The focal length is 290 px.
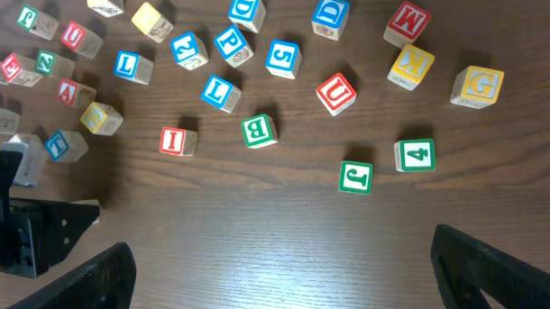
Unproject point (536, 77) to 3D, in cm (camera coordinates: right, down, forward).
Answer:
(25.6, -7.5, 28.5)

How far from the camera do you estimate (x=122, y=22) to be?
15.31 inches

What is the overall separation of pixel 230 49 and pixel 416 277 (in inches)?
12.25

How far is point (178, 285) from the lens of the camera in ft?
1.180

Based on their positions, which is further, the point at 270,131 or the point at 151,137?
the point at 151,137

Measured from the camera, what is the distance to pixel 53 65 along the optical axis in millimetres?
375

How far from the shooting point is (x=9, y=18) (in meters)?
0.434

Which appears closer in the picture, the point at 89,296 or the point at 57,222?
the point at 89,296

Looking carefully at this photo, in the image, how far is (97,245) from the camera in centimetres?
38.7

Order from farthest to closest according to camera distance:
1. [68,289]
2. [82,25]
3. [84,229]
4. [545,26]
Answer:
1. [82,25]
2. [84,229]
3. [545,26]
4. [68,289]

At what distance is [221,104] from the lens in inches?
12.64

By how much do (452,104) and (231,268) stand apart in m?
0.301

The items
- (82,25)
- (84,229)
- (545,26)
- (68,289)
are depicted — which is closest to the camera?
(68,289)

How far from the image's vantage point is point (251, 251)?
0.340 metres

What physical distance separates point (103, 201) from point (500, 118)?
1.559ft

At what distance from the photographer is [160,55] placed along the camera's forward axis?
1.226ft

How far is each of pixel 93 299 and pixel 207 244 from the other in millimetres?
288

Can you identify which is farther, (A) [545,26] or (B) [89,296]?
(A) [545,26]

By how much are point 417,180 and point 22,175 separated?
15.58 inches

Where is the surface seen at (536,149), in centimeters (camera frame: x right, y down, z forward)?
(25.4, -0.4, 28.3)

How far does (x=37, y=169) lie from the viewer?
293mm

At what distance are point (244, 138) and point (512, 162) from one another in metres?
0.269

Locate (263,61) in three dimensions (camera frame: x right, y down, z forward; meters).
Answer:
(-0.013, -0.109, 0.343)
